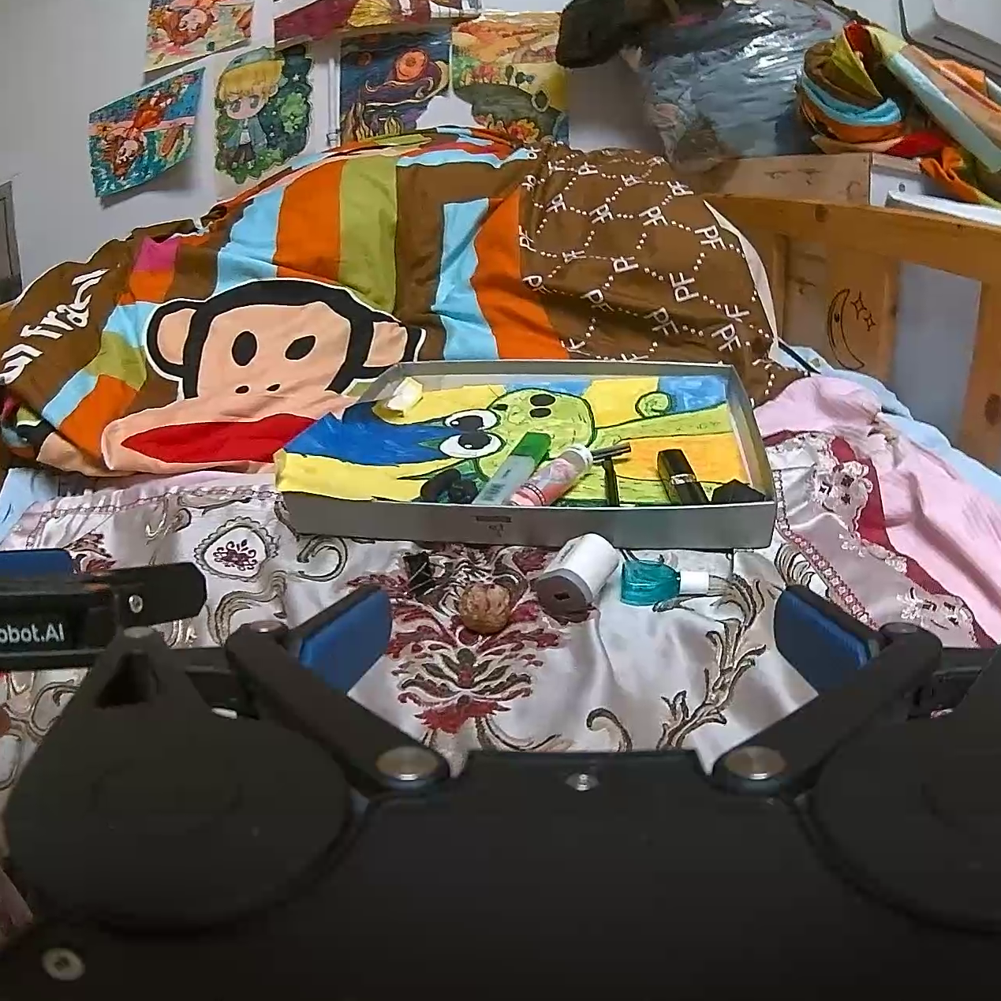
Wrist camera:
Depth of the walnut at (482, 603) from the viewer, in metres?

approximately 0.321 metres

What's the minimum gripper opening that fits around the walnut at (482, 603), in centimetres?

approximately 3.1 centimetres

